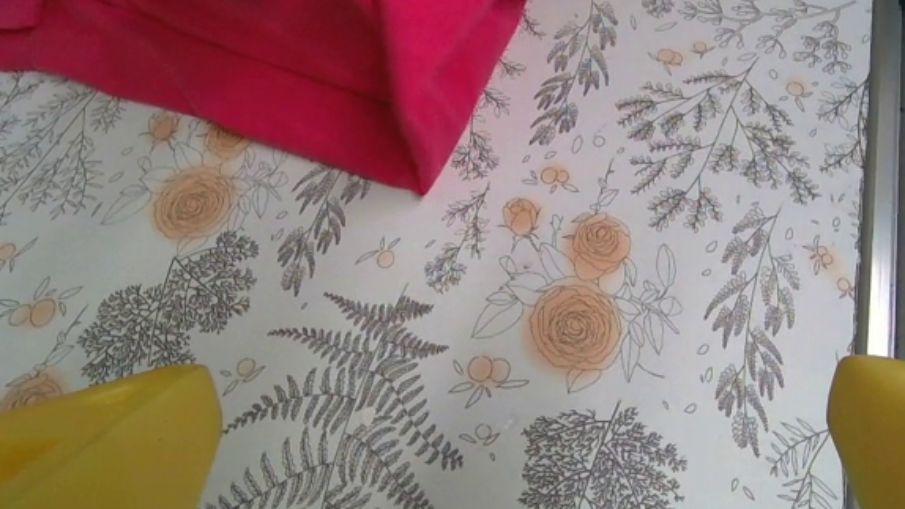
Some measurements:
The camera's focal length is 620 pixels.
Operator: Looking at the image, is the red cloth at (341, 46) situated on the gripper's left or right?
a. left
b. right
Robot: a
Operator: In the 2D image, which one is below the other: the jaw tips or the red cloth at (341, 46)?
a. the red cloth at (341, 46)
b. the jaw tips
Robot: b
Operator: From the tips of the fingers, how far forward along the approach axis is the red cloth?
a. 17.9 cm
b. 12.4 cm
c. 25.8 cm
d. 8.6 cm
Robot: c
